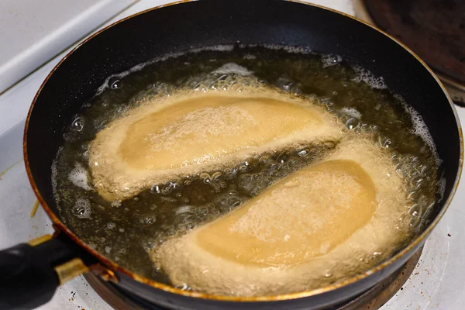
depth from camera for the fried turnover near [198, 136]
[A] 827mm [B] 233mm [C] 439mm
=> C
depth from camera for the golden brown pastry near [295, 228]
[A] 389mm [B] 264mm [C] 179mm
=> A
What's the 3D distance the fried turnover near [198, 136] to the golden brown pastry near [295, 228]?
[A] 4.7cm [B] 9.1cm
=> B
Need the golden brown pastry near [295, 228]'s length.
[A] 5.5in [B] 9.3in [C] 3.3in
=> A
